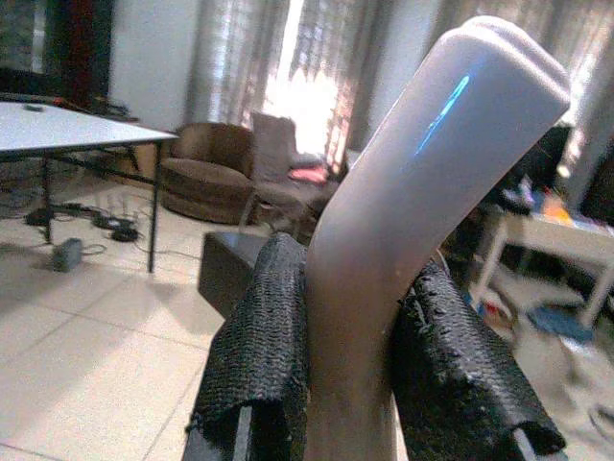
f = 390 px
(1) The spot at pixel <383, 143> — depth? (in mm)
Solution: Around 72 millimetres.
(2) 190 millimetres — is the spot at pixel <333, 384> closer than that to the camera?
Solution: yes
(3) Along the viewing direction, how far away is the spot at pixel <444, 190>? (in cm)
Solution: The camera is 6.7 centimetres from the spot at pixel <444, 190>.
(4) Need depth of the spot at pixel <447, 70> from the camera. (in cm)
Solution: Looks like 6.7 centimetres.
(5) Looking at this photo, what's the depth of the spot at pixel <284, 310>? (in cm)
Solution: It's about 6.5 centimetres away.
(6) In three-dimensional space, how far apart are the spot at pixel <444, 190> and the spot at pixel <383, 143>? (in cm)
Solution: Best guess: 1.4 centimetres.
